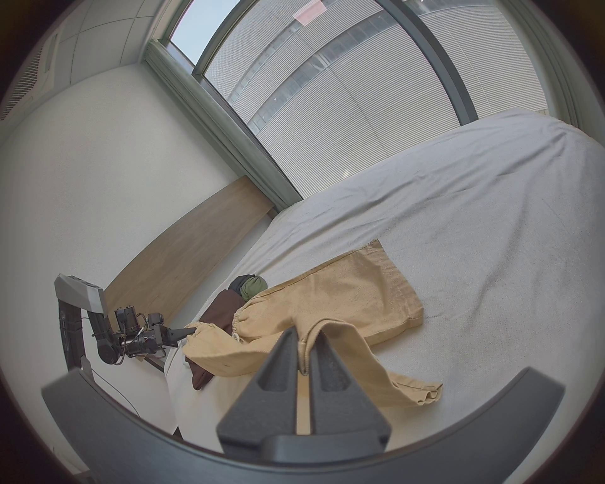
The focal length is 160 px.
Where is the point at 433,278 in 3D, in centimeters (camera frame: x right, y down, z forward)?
(21.5, 5.8, 21.9)

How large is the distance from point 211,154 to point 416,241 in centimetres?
162.7

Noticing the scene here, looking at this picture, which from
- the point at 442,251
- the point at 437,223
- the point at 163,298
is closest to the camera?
the point at 442,251

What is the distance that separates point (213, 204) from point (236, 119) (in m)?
0.77

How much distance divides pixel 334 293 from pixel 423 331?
0.19 metres

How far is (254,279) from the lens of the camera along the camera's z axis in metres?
0.59

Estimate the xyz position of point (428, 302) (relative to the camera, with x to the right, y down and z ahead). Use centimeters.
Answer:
(18.9, 8.9, 20.0)

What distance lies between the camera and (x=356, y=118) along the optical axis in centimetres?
88.6

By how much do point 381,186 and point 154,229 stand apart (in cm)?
128.6

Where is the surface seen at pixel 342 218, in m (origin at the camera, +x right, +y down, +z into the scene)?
(0.150, -0.090, 0.594)

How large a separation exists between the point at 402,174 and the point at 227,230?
1.12 meters

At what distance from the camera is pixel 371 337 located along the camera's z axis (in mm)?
205

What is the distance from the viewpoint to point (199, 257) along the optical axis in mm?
939

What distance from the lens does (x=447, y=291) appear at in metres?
0.19

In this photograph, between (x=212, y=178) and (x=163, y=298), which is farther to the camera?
(x=212, y=178)

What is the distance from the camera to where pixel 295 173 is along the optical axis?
4.331ft

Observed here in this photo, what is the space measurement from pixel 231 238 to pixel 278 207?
54.6 cm

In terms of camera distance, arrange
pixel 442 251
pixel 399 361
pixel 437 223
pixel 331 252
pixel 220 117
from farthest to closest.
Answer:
pixel 220 117 > pixel 331 252 > pixel 437 223 > pixel 442 251 > pixel 399 361

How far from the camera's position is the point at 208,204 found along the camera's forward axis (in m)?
1.07

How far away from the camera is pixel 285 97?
94.2 cm

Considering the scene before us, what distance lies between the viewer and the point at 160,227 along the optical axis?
2.779 feet

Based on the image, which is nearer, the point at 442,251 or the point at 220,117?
the point at 442,251

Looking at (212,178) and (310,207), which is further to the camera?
(212,178)
